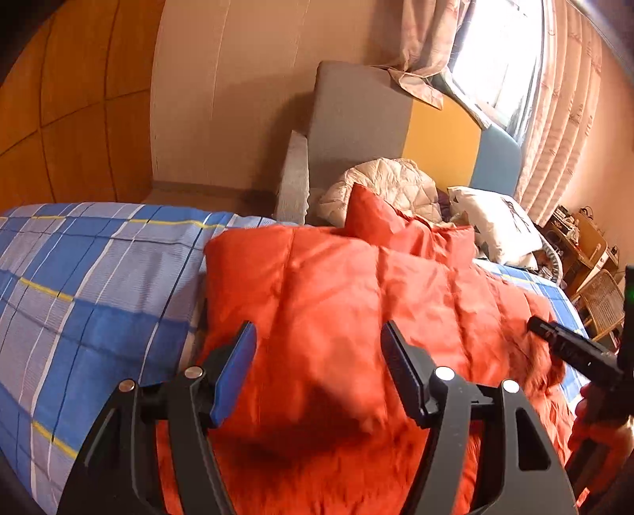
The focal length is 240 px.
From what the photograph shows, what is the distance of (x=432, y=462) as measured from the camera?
3.9 centimetres

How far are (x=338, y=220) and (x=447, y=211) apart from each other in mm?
515

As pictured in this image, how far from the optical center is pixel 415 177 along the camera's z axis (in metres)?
0.738

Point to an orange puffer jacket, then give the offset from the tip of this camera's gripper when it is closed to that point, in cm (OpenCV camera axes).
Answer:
(337,277), offset (1.5, -2.8, 4.2)

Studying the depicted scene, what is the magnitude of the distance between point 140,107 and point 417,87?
129.4 cm

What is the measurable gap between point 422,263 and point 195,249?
243 millimetres

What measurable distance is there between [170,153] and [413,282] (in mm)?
1397

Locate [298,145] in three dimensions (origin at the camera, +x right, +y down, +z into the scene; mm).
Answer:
(-56, -378, 696)

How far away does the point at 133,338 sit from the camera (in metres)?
0.167

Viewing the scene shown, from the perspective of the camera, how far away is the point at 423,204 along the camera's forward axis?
775 mm

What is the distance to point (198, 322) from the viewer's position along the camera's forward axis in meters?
0.199

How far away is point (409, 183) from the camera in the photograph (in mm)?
739

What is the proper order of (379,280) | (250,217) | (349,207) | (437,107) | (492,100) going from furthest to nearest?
(492,100) → (437,107) → (250,217) → (349,207) → (379,280)

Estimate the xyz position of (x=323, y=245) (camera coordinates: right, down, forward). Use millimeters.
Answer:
(6, -17, 195)

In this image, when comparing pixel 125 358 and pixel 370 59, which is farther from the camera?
pixel 370 59

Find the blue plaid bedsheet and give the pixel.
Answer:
(91, 277)

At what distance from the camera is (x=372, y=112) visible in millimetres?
752

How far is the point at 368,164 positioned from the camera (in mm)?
691

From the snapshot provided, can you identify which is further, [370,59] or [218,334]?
[370,59]
